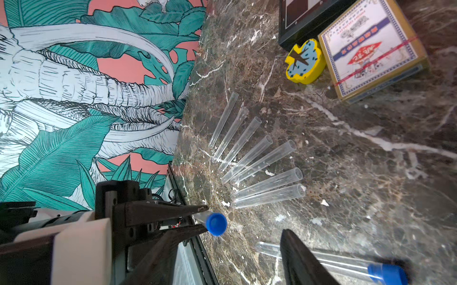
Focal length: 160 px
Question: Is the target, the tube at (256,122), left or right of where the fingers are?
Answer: Easy: right.

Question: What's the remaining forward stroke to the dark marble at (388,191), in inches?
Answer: 2in forward.

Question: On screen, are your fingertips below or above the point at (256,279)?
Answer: The fingertips appear above the point at (256,279) in the image.

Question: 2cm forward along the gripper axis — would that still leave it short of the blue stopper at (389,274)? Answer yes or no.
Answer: No.

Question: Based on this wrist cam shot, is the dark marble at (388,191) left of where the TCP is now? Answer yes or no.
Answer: No.

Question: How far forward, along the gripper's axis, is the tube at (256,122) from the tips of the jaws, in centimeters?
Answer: 21cm.

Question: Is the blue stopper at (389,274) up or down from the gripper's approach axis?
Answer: Shift down.

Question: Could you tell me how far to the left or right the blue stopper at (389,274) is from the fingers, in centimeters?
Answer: Best guess: 12cm right.

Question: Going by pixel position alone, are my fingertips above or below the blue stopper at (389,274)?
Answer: In the picture, the fingertips are above the blue stopper at (389,274).

